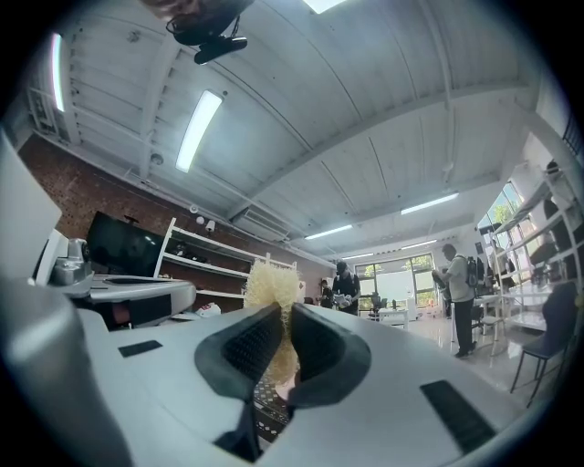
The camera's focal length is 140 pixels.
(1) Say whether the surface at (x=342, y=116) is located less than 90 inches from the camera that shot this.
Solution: yes
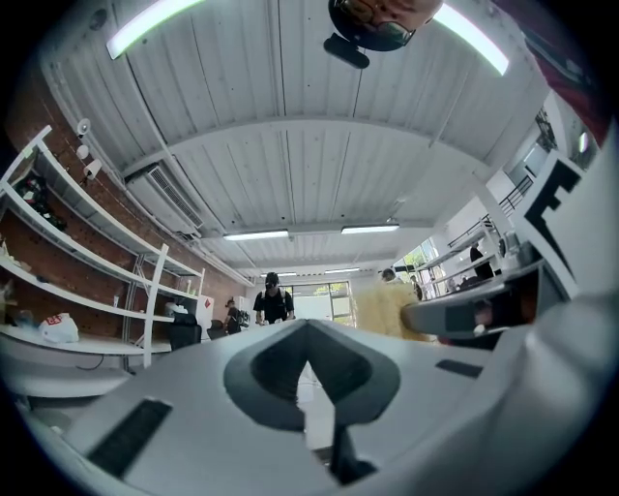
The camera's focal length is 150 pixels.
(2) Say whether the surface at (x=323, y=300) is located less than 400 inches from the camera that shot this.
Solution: yes
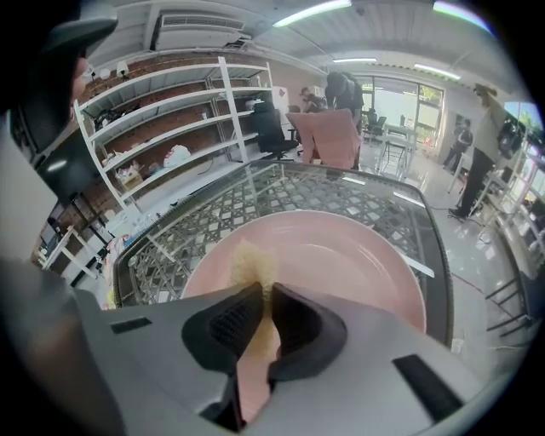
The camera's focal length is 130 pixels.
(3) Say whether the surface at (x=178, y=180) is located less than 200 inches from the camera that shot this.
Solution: yes
